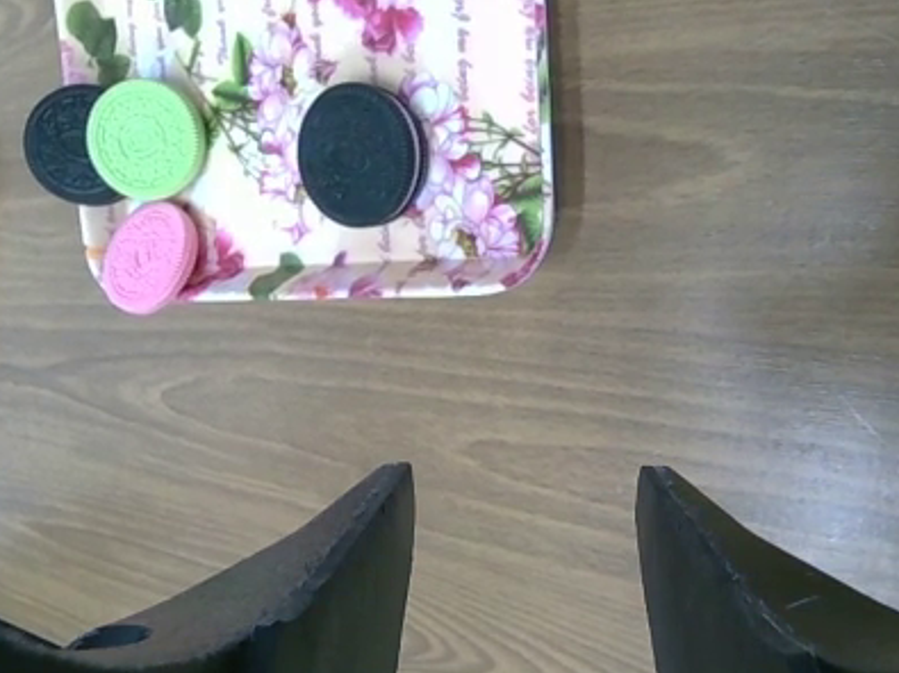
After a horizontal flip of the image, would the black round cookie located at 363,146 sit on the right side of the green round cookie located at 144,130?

No.

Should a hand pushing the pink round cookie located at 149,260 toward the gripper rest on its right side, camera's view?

No.

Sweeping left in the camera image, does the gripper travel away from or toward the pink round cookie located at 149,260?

Toward.

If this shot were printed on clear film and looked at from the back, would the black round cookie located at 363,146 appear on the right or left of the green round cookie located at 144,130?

Left.

